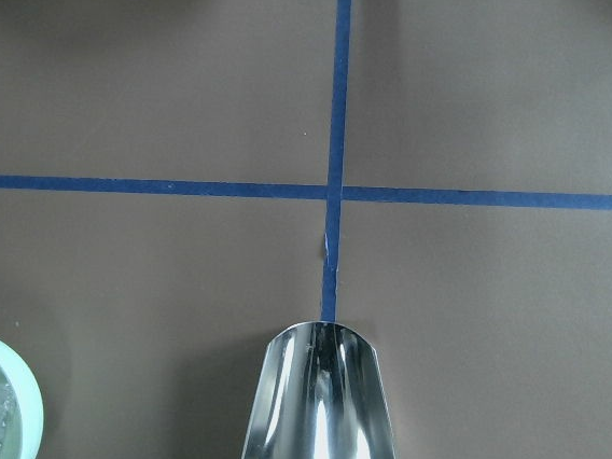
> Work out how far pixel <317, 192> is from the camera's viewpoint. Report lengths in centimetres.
35.0 centimetres
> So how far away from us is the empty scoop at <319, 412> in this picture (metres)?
0.319 metres
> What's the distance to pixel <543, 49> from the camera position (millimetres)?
344 millimetres
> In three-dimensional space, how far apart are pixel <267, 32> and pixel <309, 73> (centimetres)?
4.4 centimetres
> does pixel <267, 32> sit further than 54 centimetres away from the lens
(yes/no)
no
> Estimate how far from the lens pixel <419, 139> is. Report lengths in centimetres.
34.7 centimetres
